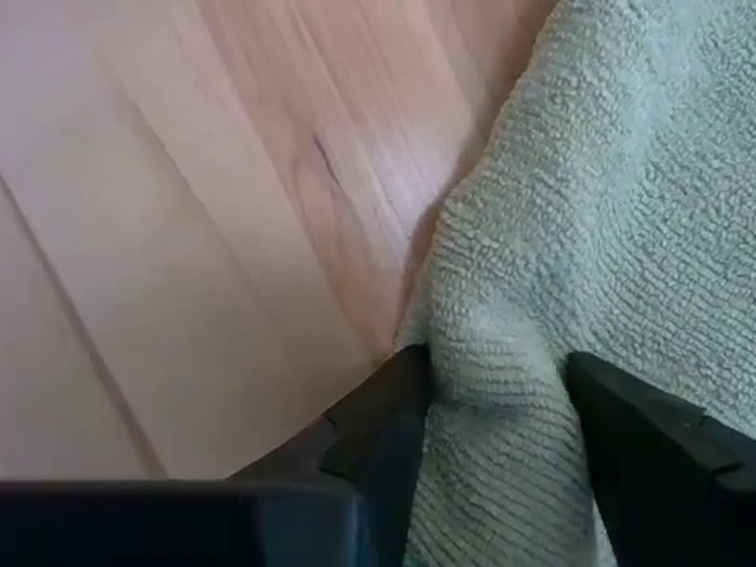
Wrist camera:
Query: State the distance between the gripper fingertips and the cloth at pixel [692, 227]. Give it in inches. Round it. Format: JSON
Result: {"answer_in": 2}
